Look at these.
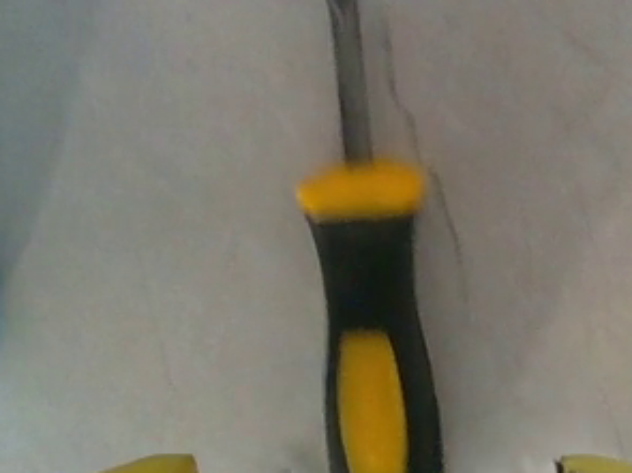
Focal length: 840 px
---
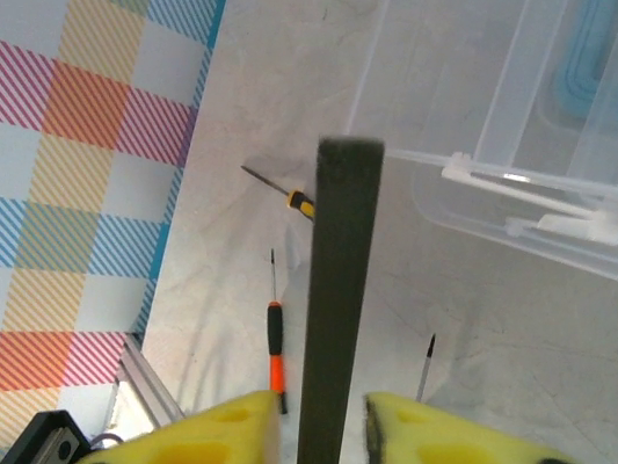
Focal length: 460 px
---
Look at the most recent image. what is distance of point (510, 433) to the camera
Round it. 24 cm
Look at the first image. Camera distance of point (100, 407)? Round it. 14 cm
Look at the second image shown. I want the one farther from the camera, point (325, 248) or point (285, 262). point (285, 262)
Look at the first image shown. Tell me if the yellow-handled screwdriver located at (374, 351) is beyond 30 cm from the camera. no
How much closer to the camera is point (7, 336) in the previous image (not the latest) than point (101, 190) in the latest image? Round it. 47 cm
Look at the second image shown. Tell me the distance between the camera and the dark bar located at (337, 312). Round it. 7 cm
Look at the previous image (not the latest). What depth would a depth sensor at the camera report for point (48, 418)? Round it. 14 cm
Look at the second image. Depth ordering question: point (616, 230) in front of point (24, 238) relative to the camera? yes
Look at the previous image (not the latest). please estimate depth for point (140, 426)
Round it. 14 cm
